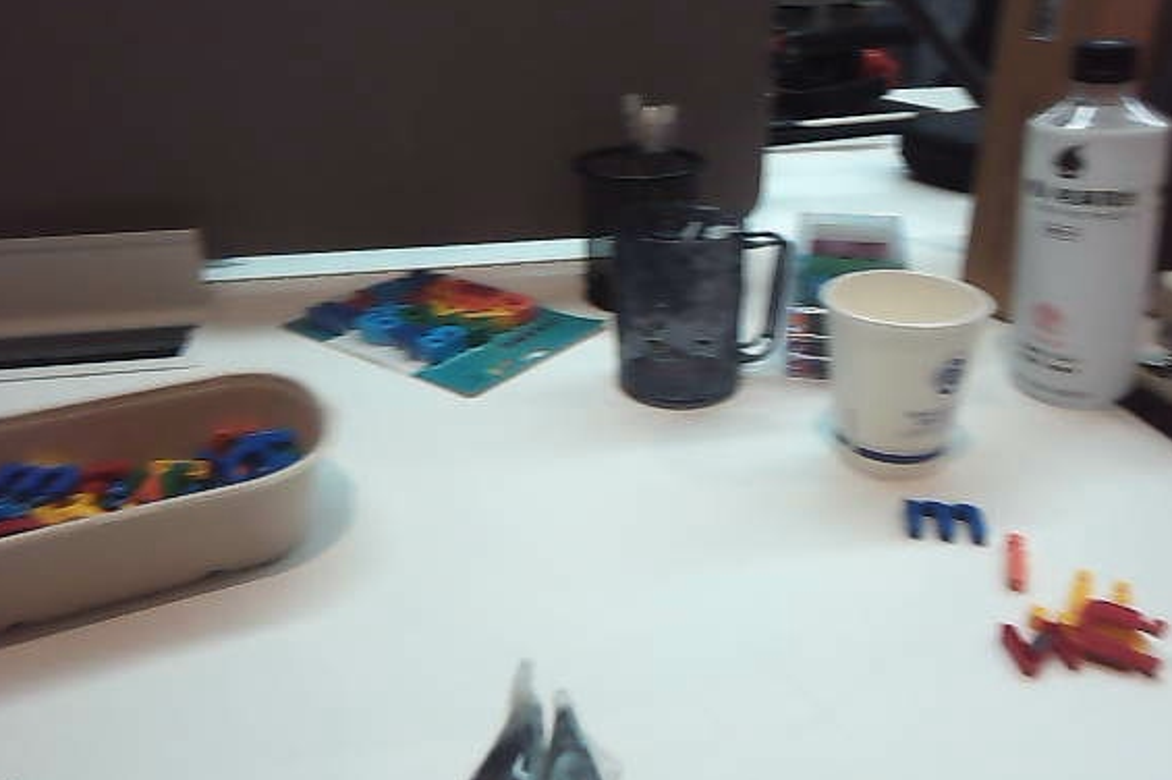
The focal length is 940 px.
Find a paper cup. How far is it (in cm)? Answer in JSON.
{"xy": [903, 328], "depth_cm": 41.3}
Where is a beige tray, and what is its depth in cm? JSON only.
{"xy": [42, 575], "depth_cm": 34.5}
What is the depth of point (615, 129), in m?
0.71
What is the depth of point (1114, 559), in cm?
40.0
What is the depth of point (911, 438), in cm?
44.4
